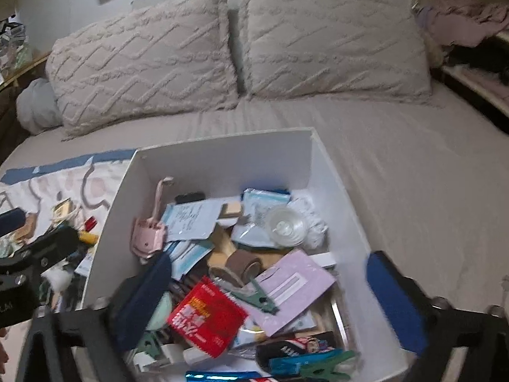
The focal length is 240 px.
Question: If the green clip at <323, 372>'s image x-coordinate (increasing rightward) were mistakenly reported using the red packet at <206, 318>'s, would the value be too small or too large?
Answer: too small

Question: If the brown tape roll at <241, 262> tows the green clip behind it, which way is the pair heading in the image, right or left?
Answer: left

